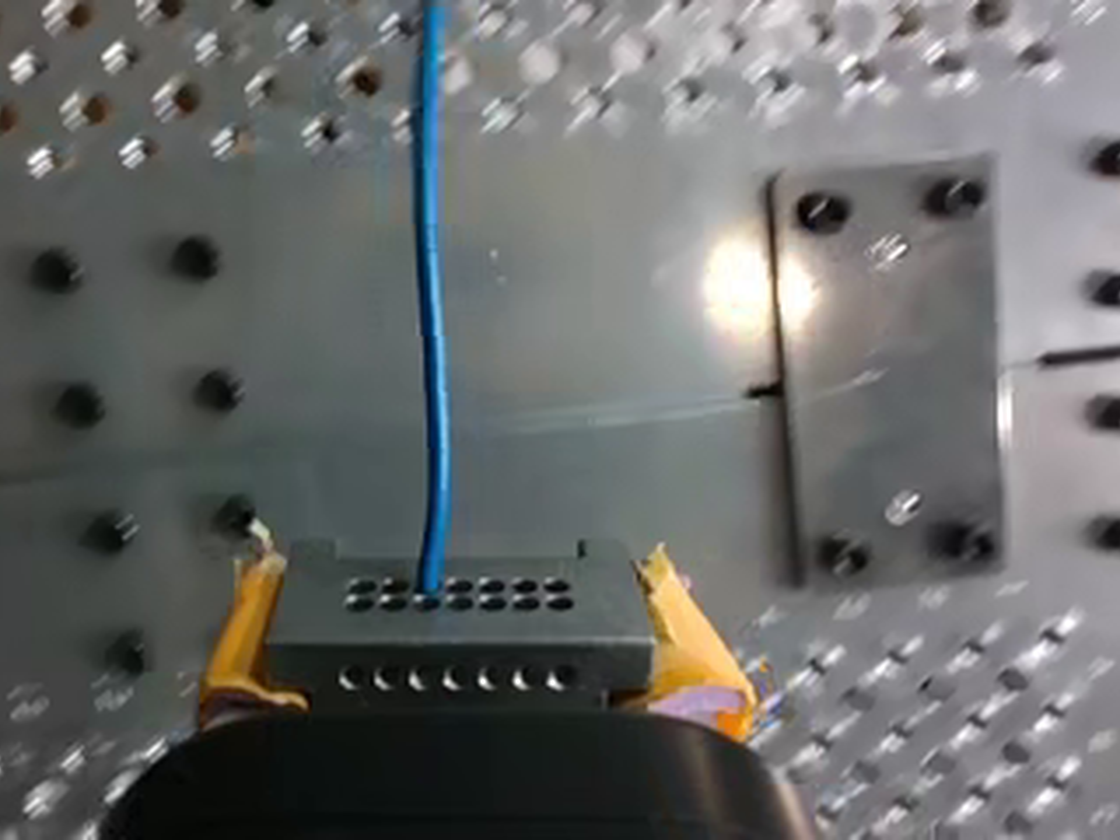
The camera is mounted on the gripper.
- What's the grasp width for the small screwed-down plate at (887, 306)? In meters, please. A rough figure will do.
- about 0.05 meters
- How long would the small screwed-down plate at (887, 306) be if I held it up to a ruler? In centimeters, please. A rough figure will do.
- about 10 centimeters
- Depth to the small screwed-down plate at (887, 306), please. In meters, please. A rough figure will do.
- about 0.24 meters
